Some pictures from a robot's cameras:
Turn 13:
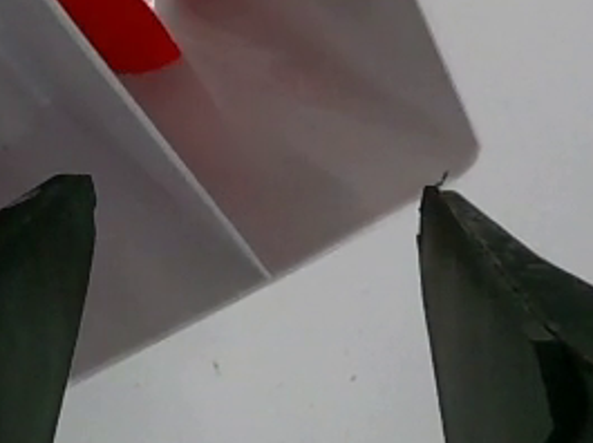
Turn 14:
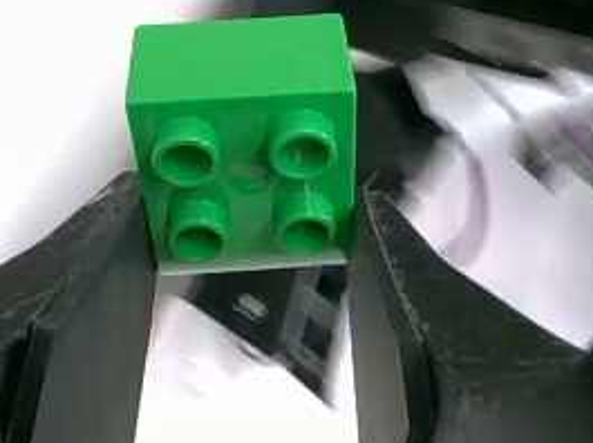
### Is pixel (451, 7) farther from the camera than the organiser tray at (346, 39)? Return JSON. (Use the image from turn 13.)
{"value": true}

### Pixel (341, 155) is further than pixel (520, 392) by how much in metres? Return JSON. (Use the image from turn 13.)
{"value_m": 0.107}

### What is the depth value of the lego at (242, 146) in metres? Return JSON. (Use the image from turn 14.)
{"value_m": 0.132}

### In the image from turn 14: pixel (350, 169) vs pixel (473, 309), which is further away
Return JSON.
{"value": "pixel (350, 169)"}

